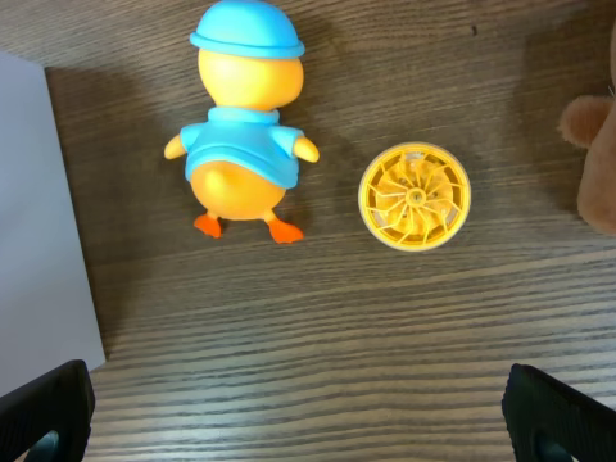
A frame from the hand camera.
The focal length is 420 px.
- What's the range from the camera to the point at 556,217?
- 210 millimetres
- Depth estimate for the point at 25,412, please.
- 71 millimetres
- Is the camera more than 370 millimetres away from the point at 588,253?
- no
